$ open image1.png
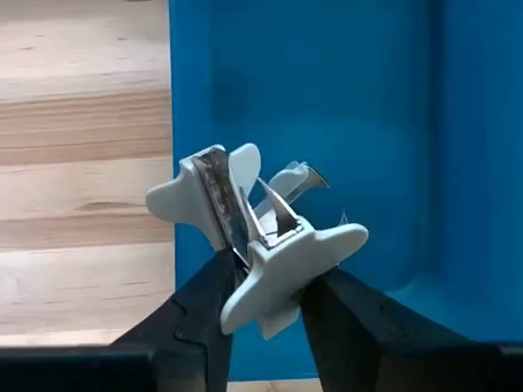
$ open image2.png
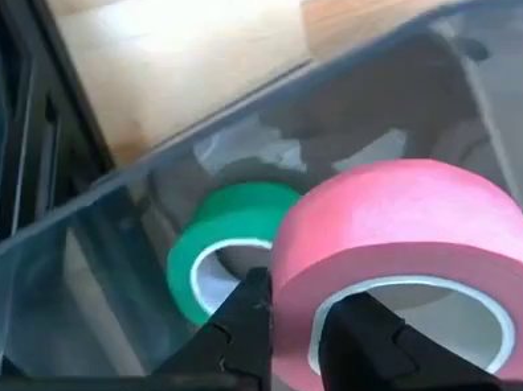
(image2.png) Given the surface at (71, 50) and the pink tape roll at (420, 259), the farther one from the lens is the surface at (71, 50).
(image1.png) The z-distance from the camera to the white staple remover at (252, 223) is 3.9 inches.
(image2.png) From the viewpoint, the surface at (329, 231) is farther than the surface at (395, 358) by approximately 1.0 inches.
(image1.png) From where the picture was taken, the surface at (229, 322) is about 3.1 inches away.
